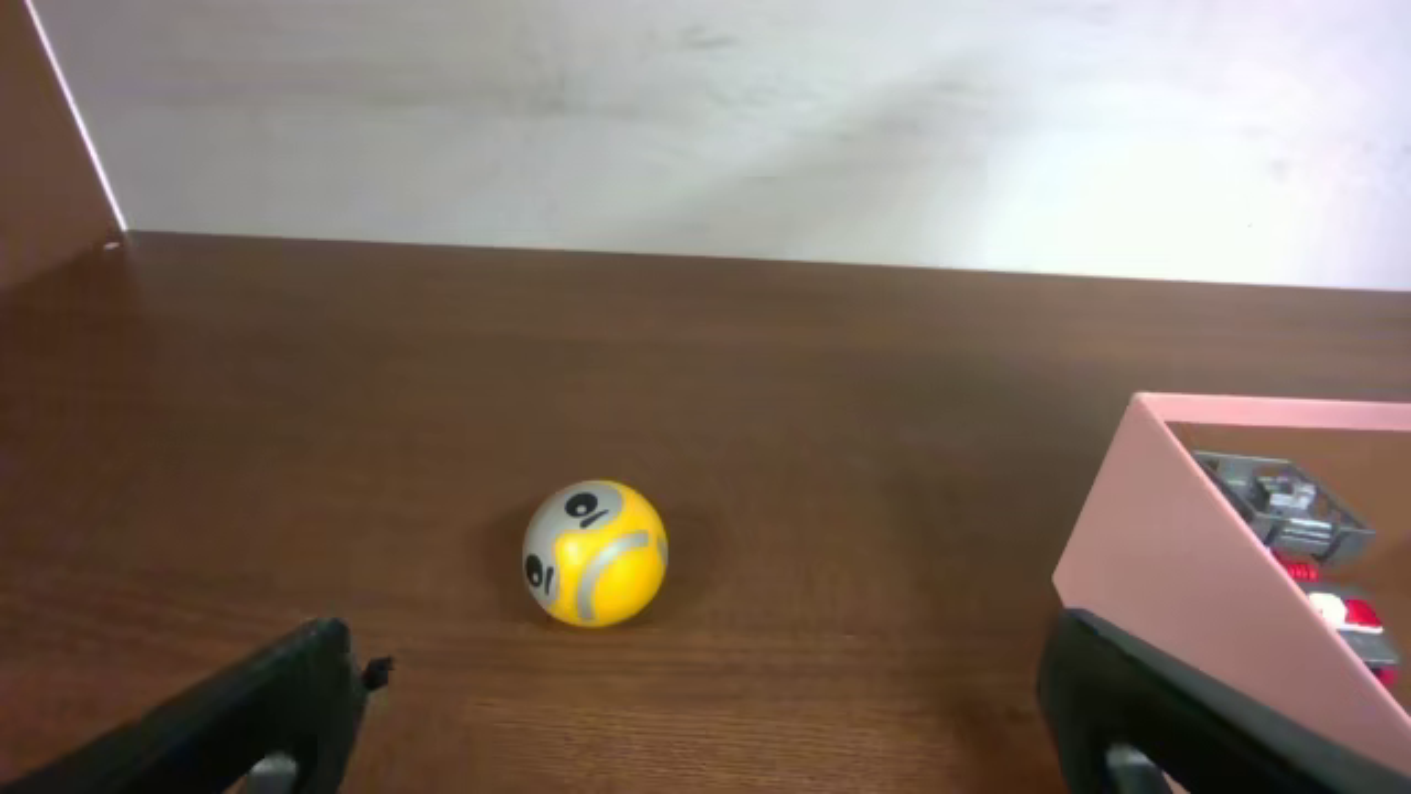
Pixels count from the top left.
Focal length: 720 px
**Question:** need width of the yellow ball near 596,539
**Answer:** around 57 mm

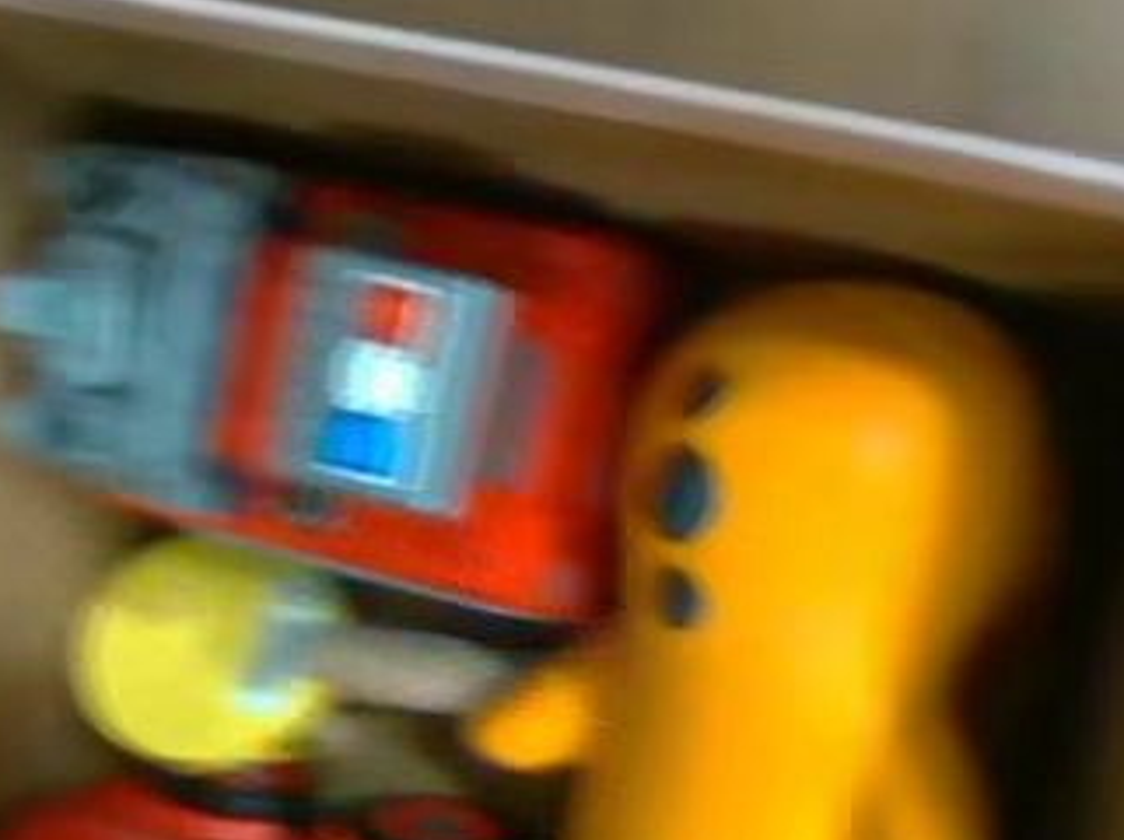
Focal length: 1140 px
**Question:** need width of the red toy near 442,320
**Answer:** around 57 mm

